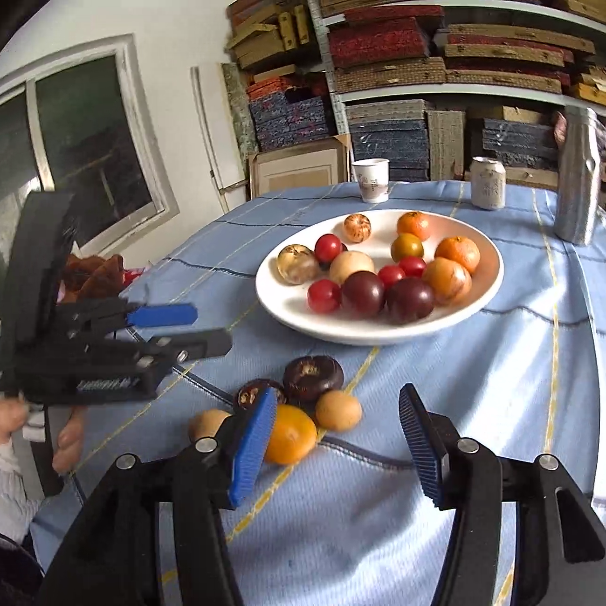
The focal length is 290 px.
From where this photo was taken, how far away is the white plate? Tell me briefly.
8.0 inches or so.
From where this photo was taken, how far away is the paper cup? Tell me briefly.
19.9 inches or so.
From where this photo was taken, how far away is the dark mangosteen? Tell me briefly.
7.6 inches or so.
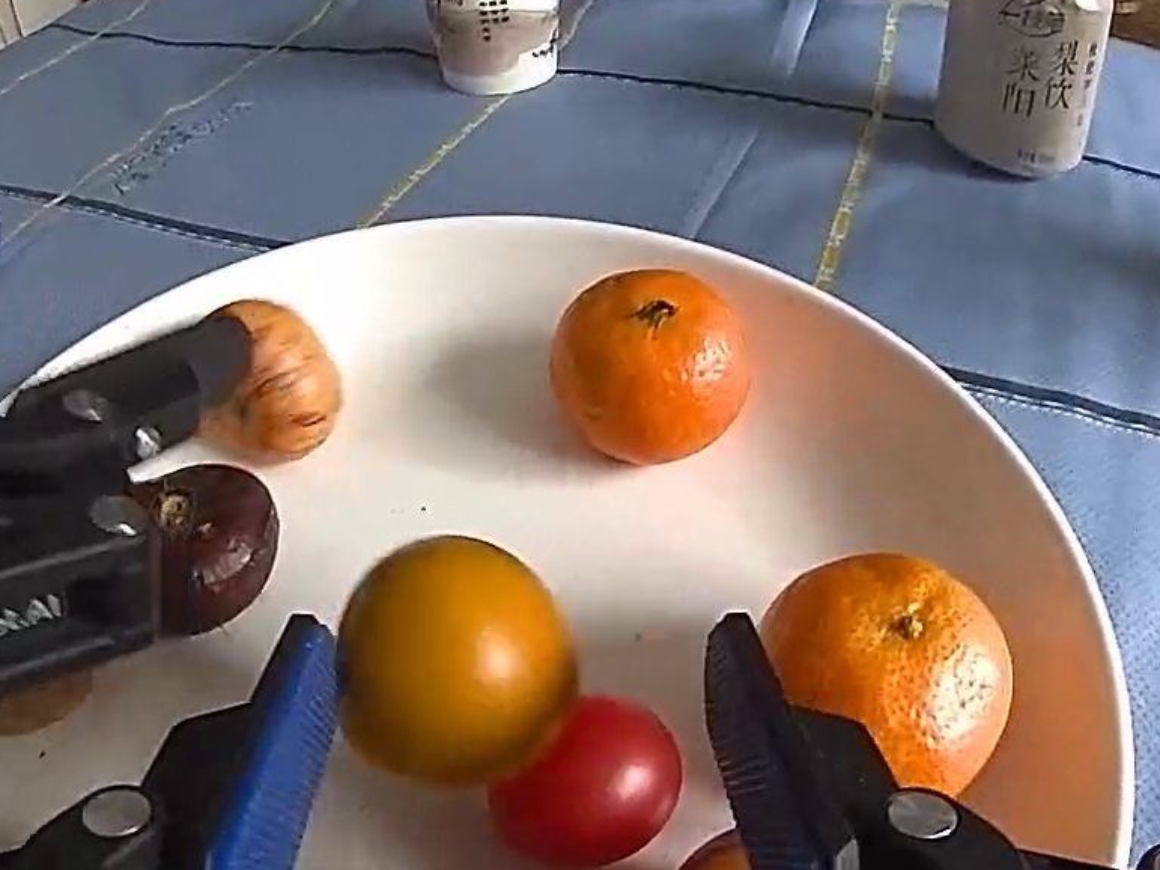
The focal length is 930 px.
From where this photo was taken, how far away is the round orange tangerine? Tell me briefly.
7.7 inches or so.
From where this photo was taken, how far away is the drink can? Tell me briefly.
11.0 inches or so.
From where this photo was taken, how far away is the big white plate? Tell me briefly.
7.7 inches or so.
